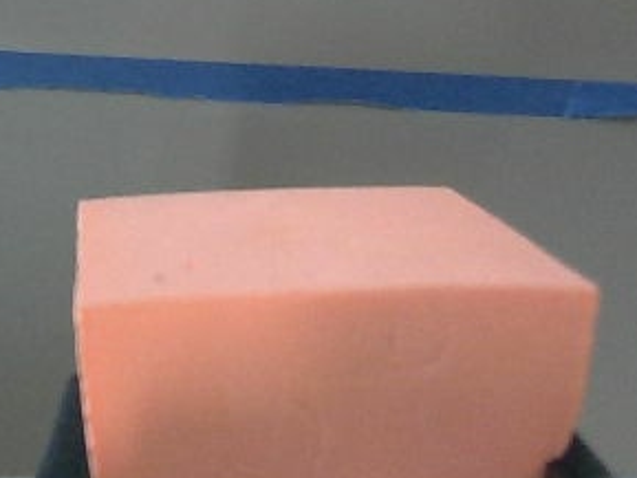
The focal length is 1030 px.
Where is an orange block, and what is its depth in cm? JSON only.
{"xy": [331, 377], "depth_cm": 12.5}
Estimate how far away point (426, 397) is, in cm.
12.6
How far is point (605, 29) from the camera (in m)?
0.265
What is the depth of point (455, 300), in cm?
12.5
